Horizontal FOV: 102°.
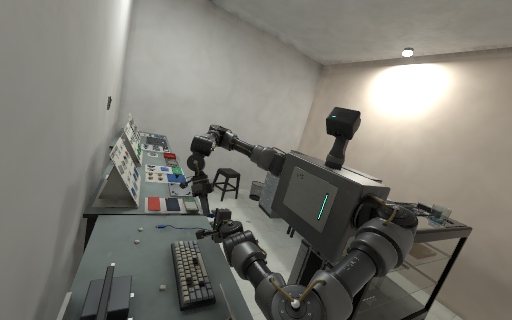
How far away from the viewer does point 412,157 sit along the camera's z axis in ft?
8.777

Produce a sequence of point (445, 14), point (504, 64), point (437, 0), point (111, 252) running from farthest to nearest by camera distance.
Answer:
point (504, 64) > point (445, 14) > point (437, 0) > point (111, 252)

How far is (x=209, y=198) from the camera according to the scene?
128.77 inches

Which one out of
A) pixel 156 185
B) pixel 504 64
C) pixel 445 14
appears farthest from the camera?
pixel 504 64

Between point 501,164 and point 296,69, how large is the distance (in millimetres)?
3010

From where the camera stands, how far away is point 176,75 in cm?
292.6

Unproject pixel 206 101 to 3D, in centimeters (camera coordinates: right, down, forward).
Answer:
(-77.5, -91.5, 323.6)

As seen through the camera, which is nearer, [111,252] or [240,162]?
[111,252]

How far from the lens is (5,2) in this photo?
0.221 meters

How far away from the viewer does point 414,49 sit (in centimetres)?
262.6

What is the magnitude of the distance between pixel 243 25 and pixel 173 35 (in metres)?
1.067

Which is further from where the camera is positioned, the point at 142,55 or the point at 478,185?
the point at 142,55

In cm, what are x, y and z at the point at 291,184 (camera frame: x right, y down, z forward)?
(14.3, 9.9, 83.3)

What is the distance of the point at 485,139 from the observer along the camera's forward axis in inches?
84.71

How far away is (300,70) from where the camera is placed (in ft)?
12.800

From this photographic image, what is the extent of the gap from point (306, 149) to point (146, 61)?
310.5cm

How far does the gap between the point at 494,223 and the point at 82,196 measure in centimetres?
332.5

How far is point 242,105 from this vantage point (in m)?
3.549

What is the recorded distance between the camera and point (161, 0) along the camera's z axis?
102.10 inches

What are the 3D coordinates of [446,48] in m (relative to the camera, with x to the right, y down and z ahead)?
(2.222, -1.301, 2.412)

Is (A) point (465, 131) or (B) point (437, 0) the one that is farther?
(A) point (465, 131)

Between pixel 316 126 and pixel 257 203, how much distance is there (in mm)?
1911

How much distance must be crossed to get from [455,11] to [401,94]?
115.7 cm
